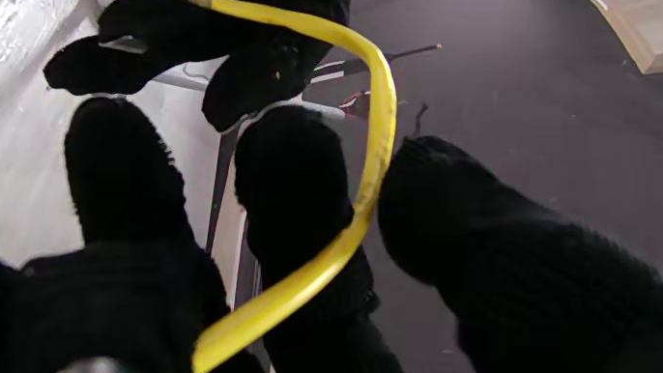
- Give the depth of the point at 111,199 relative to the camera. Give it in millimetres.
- 89 mm.
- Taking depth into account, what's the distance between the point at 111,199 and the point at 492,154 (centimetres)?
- 62.5 cm.
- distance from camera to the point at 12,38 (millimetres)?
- 298 mm.
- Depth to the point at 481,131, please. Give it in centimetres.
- 69.7 cm.
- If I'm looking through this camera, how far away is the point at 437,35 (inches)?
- 33.9 in.
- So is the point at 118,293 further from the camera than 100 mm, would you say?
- Nope.
